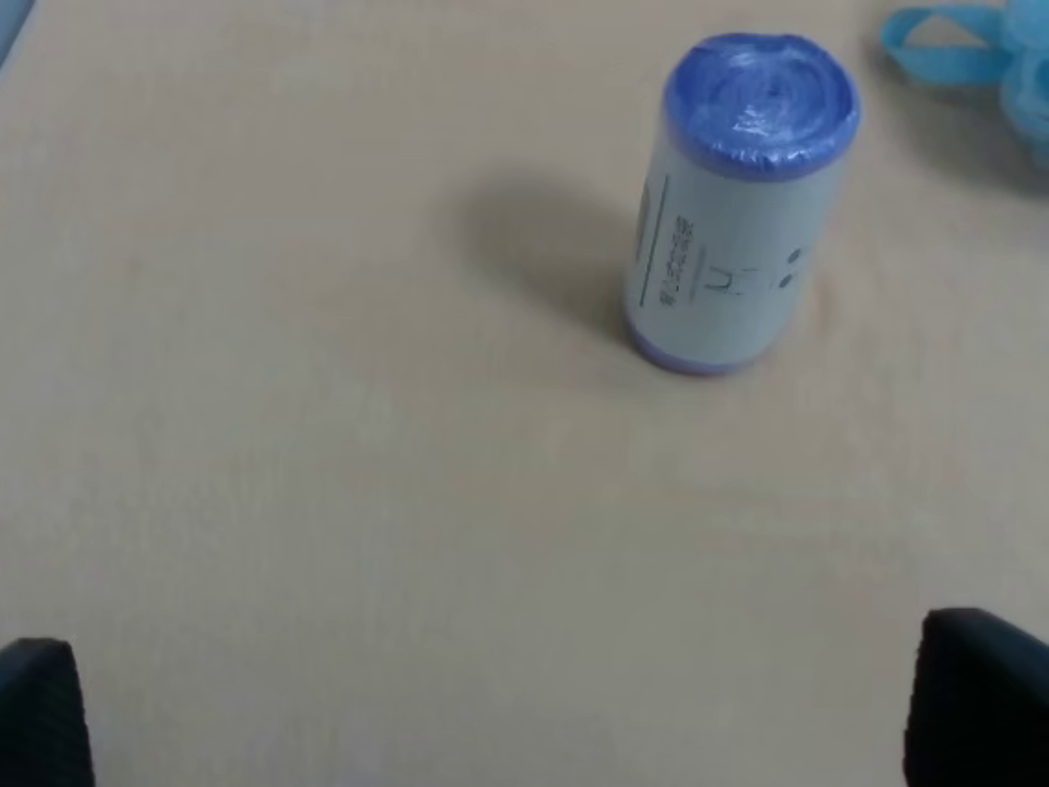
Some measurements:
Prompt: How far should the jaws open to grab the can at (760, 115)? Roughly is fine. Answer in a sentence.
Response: My estimate is 6 cm.

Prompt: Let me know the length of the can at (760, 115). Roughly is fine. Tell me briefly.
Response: Around 12 cm, longest side.

